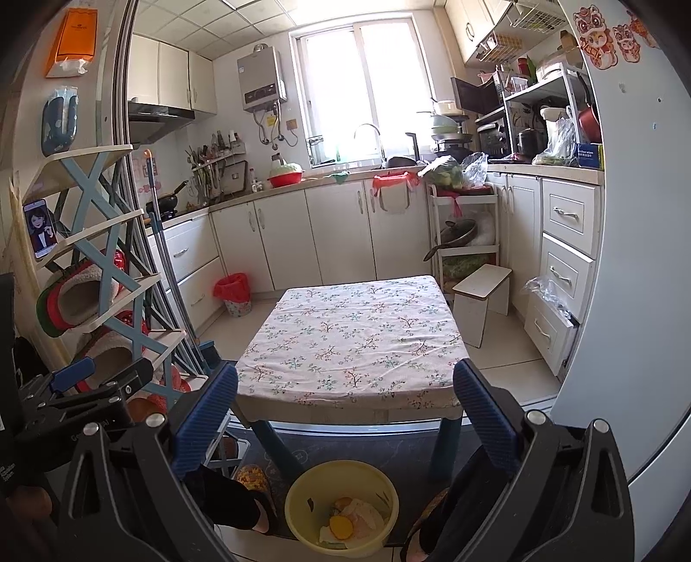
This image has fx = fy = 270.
* **pixel (321, 246) depth value:** 67.4 in
* **pixel (419, 397) camera distance:** 16.2 in
* **pixel (510, 171) depth beyond pixel (464, 439):** 11.3 in
* **estimated 3D distance, pixel (419, 397) to pixel (229, 311):** 65.1 in
* **camera range to pixel (492, 396):** 3.2 in
* **true distance pixel (510, 171) to pixel (321, 246):** 47.8 in
* **camera range to pixel (520, 332):** 42.8 in
* **camera range to pixel (229, 311):** 69.4 in
